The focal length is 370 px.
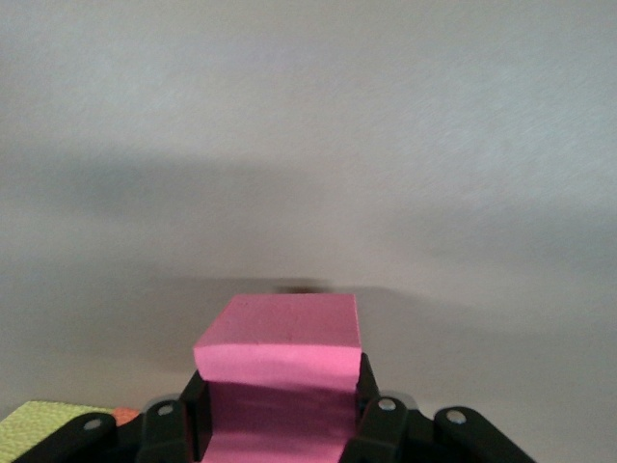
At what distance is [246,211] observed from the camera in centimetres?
21.0

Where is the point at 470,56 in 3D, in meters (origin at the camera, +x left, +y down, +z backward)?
(-0.081, -0.090, -0.188)

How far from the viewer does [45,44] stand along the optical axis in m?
0.20

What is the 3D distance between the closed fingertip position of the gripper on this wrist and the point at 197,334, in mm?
86

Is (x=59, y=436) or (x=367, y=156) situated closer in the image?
(x=59, y=436)

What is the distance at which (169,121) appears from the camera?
20.3 cm

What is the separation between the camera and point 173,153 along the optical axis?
0.21 m

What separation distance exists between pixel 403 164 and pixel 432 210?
3.0 centimetres

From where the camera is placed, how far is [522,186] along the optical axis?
19.9cm

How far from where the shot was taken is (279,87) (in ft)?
0.65

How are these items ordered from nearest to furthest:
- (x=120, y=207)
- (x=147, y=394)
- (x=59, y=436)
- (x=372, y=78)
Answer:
(x=59, y=436)
(x=372, y=78)
(x=120, y=207)
(x=147, y=394)

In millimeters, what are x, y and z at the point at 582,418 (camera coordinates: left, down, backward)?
(-163, 111, -222)

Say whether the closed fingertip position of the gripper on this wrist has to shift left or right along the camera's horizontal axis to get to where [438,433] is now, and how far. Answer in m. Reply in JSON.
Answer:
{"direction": "right", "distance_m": 0.047}

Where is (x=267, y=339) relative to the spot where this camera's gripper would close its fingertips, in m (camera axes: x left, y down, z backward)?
(0.004, -0.023, 0.035)

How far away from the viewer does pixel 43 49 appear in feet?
0.66

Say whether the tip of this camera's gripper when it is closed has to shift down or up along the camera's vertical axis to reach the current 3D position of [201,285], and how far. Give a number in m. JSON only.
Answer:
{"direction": "up", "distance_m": 0.029}

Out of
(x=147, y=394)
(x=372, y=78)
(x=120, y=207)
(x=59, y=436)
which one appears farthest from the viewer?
(x=147, y=394)

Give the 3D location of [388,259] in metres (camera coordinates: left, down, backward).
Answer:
(-0.044, 0.015, -0.211)

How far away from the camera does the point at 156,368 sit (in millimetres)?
234

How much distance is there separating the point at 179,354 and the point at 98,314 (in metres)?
0.06

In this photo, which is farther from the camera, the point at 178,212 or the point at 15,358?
the point at 15,358

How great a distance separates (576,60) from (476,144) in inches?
2.41

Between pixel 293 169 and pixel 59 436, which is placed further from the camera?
pixel 293 169

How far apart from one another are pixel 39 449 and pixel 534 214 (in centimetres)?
22.9

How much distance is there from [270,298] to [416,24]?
15.4 cm

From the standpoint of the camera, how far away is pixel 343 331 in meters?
0.14

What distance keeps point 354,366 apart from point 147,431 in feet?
0.21
